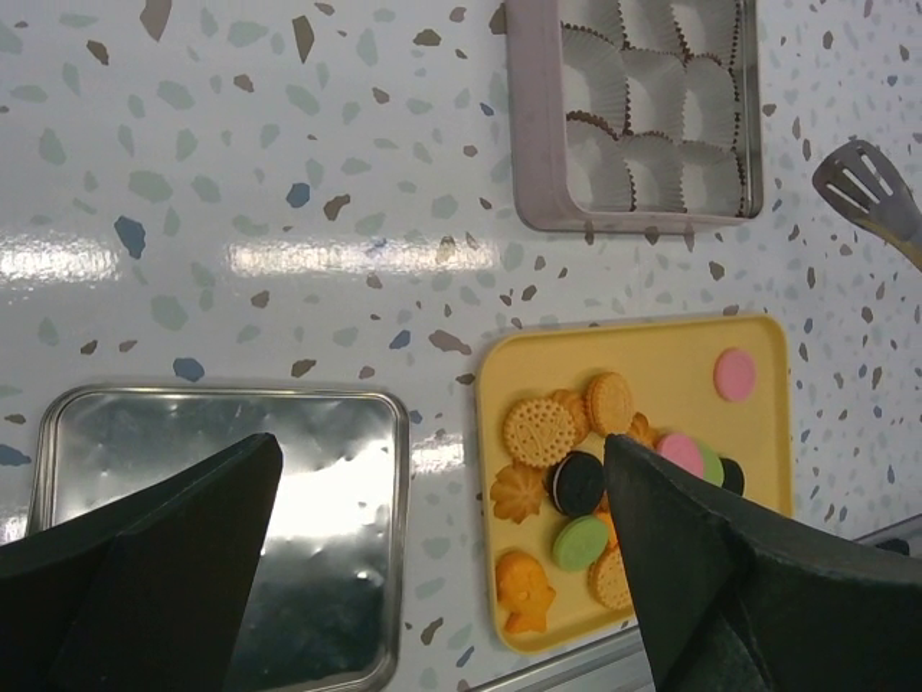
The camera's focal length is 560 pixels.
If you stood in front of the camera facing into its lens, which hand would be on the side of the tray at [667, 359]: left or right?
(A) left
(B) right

A

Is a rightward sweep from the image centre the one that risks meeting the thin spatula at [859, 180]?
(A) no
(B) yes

B

